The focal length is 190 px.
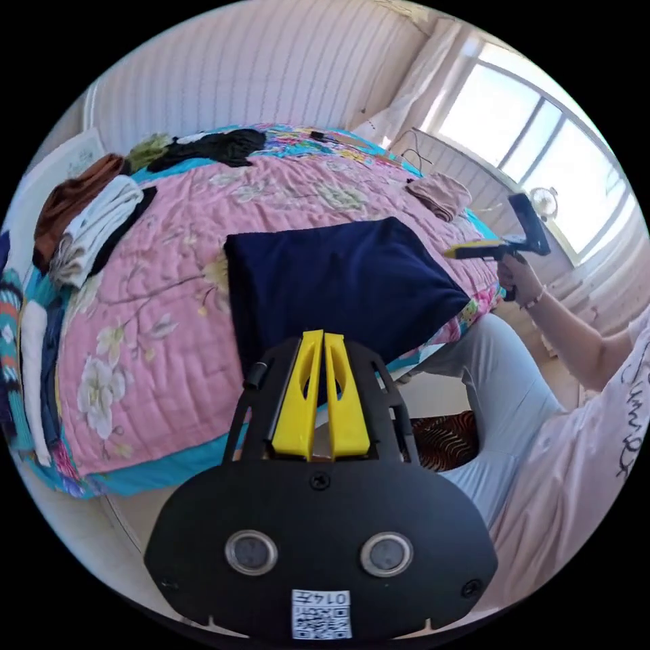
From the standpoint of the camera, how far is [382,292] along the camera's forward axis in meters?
0.331

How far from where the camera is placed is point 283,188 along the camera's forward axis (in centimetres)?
45.5

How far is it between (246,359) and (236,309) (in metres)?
0.075

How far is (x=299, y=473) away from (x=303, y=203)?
0.551 metres

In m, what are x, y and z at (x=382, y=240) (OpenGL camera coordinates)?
(0.126, 0.211, -0.406)

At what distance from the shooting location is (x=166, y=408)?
181 millimetres

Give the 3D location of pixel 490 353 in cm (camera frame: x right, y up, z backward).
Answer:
(41.2, -5.9, -37.7)

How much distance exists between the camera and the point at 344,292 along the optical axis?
0.313 meters

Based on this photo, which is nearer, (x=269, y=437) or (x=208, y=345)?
(x=269, y=437)

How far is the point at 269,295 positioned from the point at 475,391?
1.597ft

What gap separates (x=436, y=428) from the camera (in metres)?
0.380

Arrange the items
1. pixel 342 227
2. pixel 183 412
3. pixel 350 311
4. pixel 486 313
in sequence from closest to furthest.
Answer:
1. pixel 183 412
2. pixel 350 311
3. pixel 342 227
4. pixel 486 313

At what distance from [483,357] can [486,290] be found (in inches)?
10.18

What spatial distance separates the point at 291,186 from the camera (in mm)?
467

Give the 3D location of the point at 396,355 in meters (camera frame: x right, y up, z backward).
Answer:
(0.118, -0.042, -0.316)

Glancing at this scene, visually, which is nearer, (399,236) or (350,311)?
(350,311)

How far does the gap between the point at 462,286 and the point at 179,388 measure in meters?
0.645

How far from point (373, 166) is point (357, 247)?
0.798 metres

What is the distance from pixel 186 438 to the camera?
18.3 centimetres

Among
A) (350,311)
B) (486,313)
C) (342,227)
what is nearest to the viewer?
(350,311)

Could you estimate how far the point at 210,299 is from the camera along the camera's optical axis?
0.835ft

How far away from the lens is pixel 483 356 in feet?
1.288

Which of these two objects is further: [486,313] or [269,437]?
[486,313]
